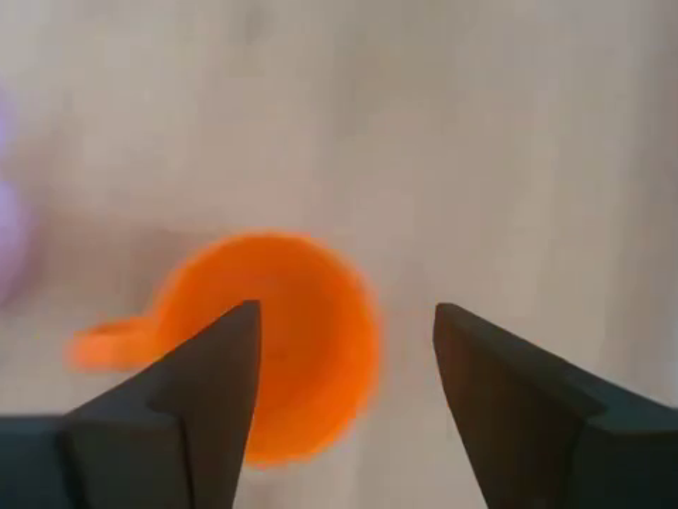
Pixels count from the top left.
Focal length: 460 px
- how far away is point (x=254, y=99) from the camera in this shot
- 9.5 inches
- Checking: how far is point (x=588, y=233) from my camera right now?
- 10.9 inches
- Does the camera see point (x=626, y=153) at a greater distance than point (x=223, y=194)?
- yes
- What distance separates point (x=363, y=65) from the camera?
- 10.0 inches
